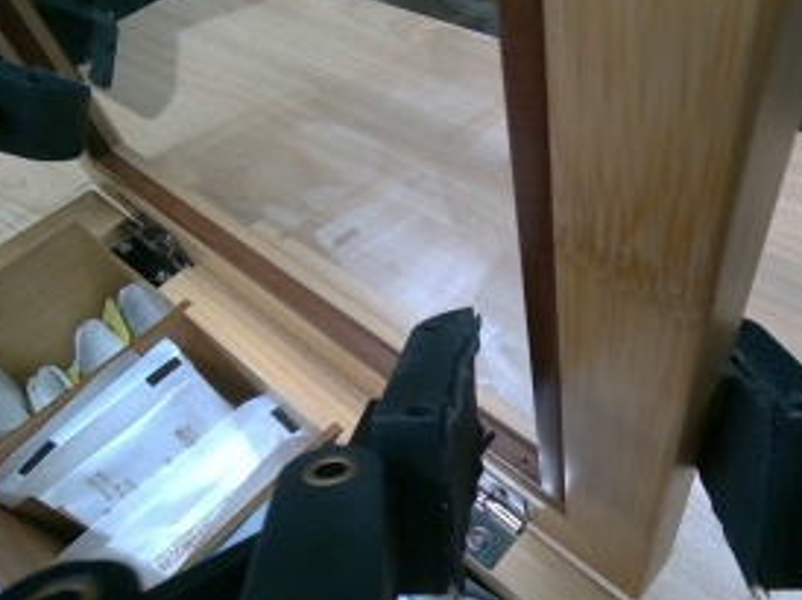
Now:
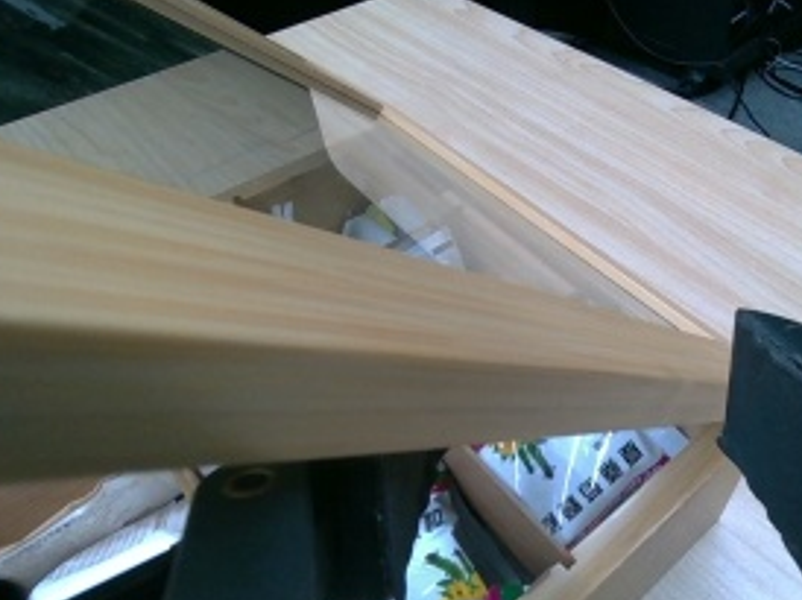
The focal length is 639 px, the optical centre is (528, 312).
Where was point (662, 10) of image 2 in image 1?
out of view
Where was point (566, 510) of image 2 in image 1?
out of view
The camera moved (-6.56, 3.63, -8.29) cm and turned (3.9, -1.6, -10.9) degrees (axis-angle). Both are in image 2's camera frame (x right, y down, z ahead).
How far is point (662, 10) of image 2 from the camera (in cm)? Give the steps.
In image 1: out of view, so can't triangulate
Estimated depth ≈ 155.6 cm
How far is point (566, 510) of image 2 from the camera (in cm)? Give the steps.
In image 1: out of view, so can't triangulate
Estimated depth ≈ 21.0 cm
